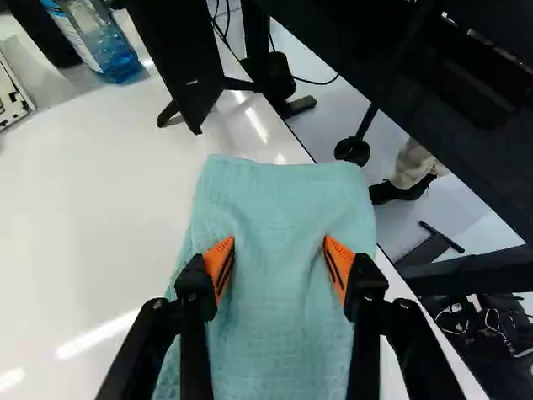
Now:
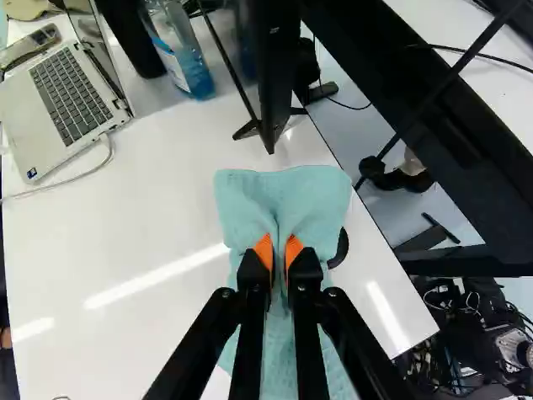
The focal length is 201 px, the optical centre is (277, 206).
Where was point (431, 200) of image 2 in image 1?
[426, 206]
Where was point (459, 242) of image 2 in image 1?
[463, 251]
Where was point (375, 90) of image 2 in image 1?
[343, 53]
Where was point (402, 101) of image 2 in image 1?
[381, 57]
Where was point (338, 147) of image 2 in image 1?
[321, 159]
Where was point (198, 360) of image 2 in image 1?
on the gripper
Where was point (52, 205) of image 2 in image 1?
out of view
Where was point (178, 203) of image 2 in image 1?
[64, 216]
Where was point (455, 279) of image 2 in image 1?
[469, 295]
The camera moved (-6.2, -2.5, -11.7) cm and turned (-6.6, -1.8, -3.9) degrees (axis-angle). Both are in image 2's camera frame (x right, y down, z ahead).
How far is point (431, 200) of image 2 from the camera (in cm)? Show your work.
Match in image 1: (426, 206)
Lens distortion: small
Without the rotation = (426, 206) rotated by (6.6, 1.8, 3.9) degrees = (437, 193)
Shift in y = 193 - 200 = -7 px, too small to triangulate
Depth: about 115.4 cm
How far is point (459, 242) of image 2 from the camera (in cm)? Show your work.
Match in image 1: (463, 251)
Lens distortion: small
Without the rotation = (463, 251) rotated by (6.6, 1.8, 3.9) degrees = (468, 241)
Shift in x = 468 - 459 = 9 px, too small to triangulate
Depth: about 106.4 cm
